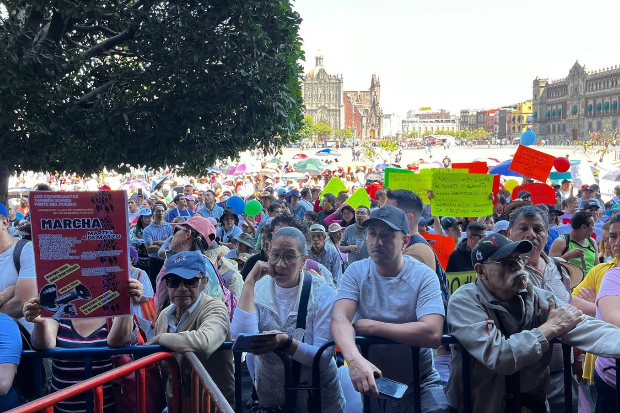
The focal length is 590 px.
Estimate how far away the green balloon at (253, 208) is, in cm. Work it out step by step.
Endpoints: (244, 208), (262, 208)
Actual size: about 30.6 cm
Size in pixels = 262 - 244 = 18 px
Distance from the camera = focal length * actual size / size in pixels = 590 * 30.6 / 18 = 1003.0 cm
